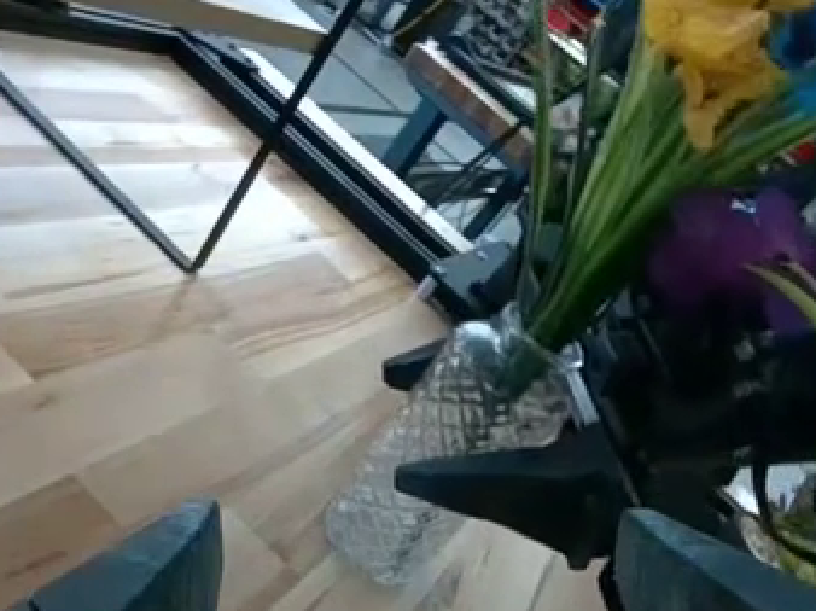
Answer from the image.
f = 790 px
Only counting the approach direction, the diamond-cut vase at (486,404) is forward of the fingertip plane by 6.6 in.
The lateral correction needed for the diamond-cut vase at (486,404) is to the right.
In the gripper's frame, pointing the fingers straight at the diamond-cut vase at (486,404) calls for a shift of 1.3 in right and 1.5 in down.
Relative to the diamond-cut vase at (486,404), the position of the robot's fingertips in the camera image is lower.
